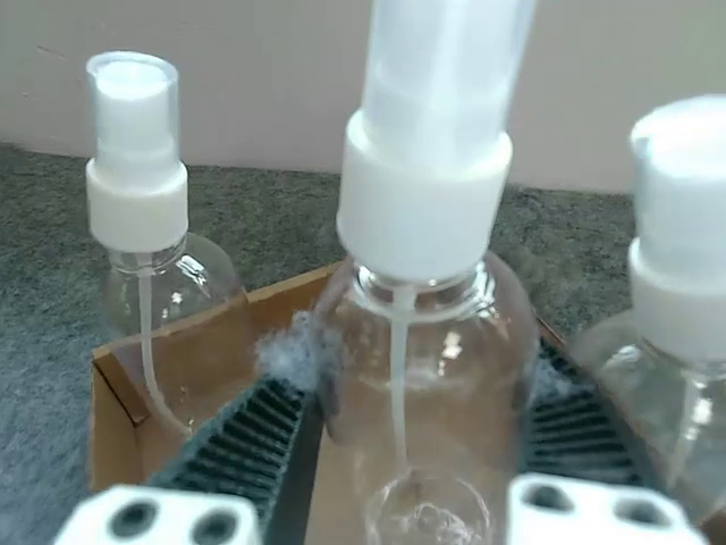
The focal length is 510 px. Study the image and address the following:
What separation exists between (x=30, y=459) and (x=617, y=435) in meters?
0.22

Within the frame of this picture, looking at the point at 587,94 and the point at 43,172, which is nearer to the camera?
the point at 587,94

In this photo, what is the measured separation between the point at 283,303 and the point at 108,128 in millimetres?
110

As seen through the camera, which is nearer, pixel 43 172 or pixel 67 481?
pixel 67 481

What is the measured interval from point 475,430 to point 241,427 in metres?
0.04

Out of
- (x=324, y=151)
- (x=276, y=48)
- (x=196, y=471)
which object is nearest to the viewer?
(x=196, y=471)

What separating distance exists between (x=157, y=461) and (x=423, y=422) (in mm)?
146

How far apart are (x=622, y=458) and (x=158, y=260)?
4.42 inches

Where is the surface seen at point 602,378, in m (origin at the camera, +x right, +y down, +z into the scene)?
(0.045, 0.020, 0.096)

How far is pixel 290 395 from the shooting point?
0.330ft

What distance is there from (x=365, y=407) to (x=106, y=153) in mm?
80

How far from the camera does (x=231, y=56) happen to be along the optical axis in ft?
1.01

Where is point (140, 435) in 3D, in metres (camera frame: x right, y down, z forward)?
(-0.089, 0.066, 0.206)

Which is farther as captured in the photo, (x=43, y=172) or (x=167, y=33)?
(x=43, y=172)

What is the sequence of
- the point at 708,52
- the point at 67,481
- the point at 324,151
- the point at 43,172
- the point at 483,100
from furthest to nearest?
1. the point at 43,172
2. the point at 324,151
3. the point at 708,52
4. the point at 67,481
5. the point at 483,100

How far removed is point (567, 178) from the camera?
1.011 feet

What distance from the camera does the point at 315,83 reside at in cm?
30.6

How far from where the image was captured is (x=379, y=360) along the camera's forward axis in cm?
8.9

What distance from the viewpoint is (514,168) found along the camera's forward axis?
1.025 ft

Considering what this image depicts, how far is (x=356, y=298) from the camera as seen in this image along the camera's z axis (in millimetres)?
90

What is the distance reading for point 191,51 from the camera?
0.31m

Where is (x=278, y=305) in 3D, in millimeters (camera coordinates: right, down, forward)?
(-34, 14, 210)

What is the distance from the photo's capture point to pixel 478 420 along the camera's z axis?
0.302 feet
